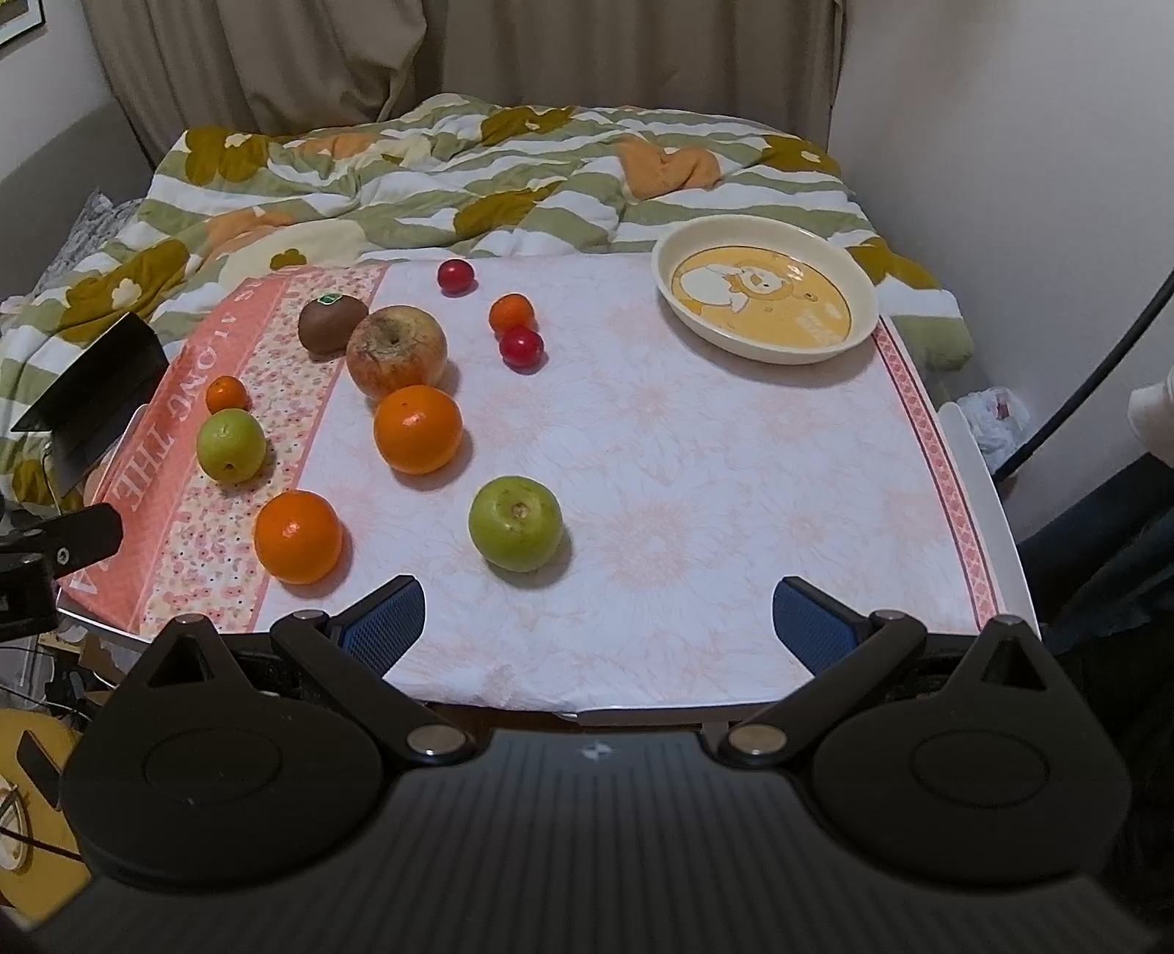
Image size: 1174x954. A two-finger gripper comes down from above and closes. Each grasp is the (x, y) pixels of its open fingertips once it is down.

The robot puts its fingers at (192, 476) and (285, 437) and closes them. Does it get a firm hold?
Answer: Yes

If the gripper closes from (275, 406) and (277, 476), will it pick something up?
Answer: No

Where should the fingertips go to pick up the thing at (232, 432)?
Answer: [[197, 482], [280, 429]]

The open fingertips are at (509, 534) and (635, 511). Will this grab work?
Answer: No

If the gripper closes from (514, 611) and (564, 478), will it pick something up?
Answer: Yes

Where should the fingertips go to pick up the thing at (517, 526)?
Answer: [[456, 552], [580, 521]]

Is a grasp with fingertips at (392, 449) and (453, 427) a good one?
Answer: No

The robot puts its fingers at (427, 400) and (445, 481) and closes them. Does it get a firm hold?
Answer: Yes

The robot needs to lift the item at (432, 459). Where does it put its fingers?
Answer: [[360, 458], [486, 418]]

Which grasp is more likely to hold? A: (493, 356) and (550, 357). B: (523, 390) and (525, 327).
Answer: A

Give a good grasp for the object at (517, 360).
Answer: [[485, 355], [559, 356]]

